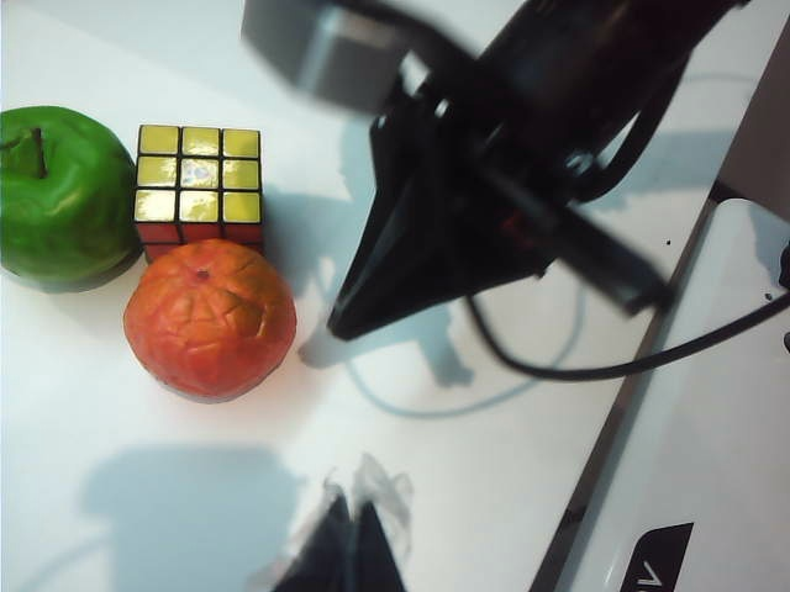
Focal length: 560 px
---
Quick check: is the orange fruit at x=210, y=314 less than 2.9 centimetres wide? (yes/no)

No

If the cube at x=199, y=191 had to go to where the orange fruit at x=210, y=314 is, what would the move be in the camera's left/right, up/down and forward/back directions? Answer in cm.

1.7 to the right; 5.8 down; 3.4 back

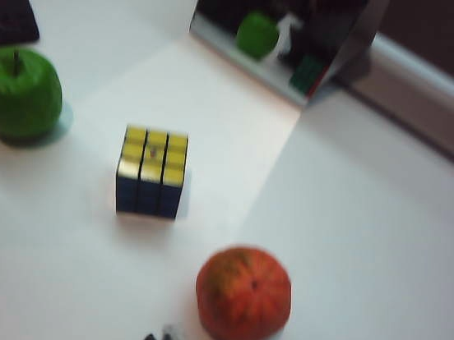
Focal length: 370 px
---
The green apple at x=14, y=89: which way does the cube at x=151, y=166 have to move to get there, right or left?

left

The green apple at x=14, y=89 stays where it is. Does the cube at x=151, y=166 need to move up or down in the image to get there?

up

